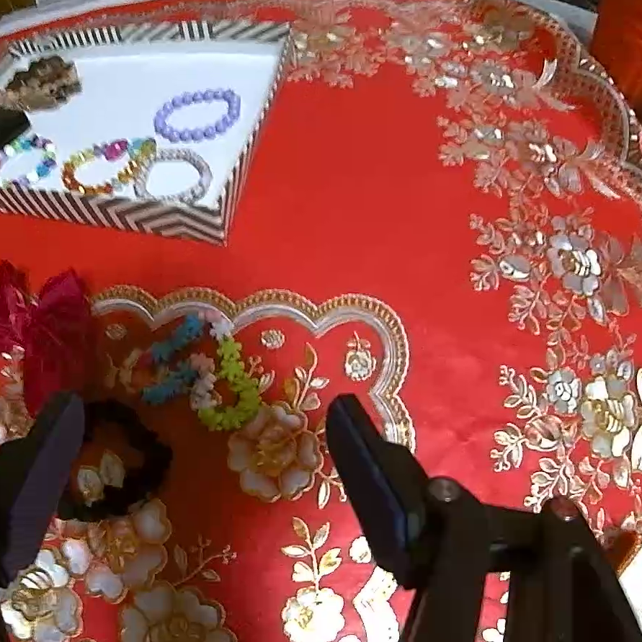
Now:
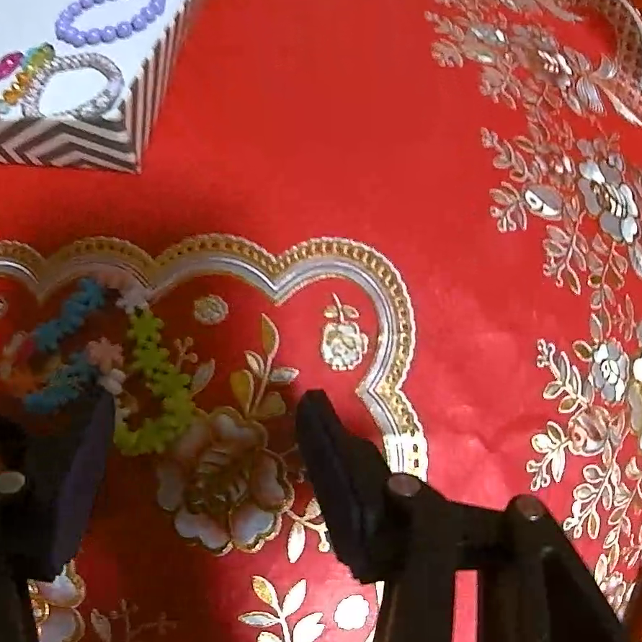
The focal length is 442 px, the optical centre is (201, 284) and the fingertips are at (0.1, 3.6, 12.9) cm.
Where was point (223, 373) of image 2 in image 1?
[279, 379]
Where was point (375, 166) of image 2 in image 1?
[388, 245]
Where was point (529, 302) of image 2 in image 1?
[495, 339]
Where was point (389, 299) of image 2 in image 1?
[392, 336]
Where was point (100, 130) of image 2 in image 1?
[203, 215]
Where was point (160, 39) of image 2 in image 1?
[243, 150]
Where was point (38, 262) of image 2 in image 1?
[151, 302]
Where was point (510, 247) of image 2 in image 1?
[483, 301]
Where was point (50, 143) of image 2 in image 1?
[164, 219]
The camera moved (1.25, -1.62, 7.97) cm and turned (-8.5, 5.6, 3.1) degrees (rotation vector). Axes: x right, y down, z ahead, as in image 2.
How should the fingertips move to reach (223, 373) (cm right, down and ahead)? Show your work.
Match in image 1: (279, 379)
Lens distortion: small
Corrected for the turn = (279, 379) rotated by (8.5, -5.6, -3.1) degrees = (237, 308)
Shift in y = 308 − 373 = -65 px
Pixels from centre = 308 − 284 = 24 px
Depth = (focal length × move down − pixels from centre × move ahead) / shift = (442 × (-1.62) − 24 × 7.97) / (-65) = (-716.04 − 191.28) / (-65) = -907.32 / (-65) = 14.0 cm
Right of the camera = (x − centre x) × depth / focal length = (223 − 201) × 14.0 / 442 = 0.7 cm
Down from the camera = (y − centre y) × depth / focal length = (373 − 284) × 14.0 / 442 = 2.8 cm
Offset = (right, down, depth) − fingertips = (0.7, 2.8, 14.0) − (0.1, 3.6, 12.9) = (0.6, -0.8, 1.1) cm
If I closed now, would that point be between the fingertips? maybe
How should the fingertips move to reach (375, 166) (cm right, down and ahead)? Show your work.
Match in image 1: (388, 245)
Lens distortion: too large to triangulate
Depth ≈ 17.0 cm
Right of the camera ≈ 7.3 cm
Down from the camera ≈ -4.9 cm
Offset = (right, down, depth) − fingertips = (7.3, -4.9, 17.0) − (0.1, 3.6, 12.9) = (7.2, -8.5, 4.1) cm
If I closed now, would that point be between the fingertips? no
